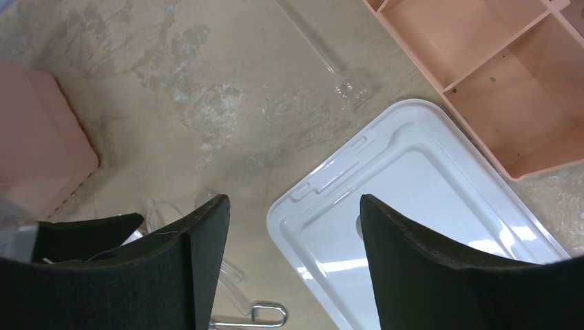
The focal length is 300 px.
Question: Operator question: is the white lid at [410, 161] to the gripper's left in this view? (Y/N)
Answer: N

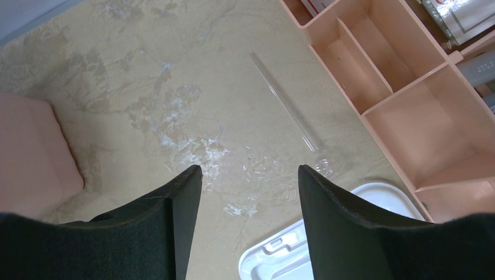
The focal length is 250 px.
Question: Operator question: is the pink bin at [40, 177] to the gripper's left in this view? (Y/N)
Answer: Y

